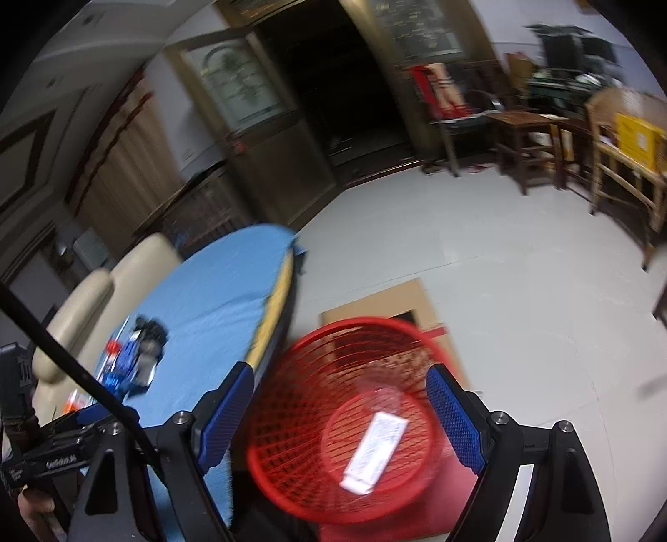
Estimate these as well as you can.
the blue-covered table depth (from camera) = 0.453 meters.
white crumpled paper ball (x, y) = Not in this picture.
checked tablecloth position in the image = Not in frame.
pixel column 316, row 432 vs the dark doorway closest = Pixel column 316, row 432.
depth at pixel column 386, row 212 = 1.784 meters.
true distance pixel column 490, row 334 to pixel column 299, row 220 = 1.799 meters.
